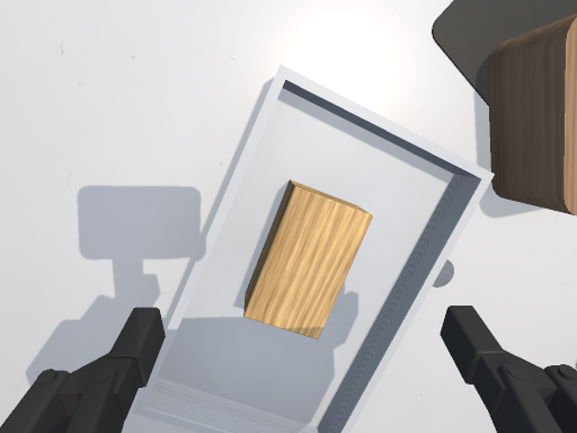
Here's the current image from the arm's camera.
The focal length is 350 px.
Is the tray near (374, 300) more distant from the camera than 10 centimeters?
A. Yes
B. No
A
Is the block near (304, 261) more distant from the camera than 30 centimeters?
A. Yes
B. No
B
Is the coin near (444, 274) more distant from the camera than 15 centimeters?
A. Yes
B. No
A
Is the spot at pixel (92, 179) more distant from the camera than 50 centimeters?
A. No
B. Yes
A
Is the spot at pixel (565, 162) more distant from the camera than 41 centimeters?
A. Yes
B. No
B
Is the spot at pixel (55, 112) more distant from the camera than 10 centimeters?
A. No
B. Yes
B
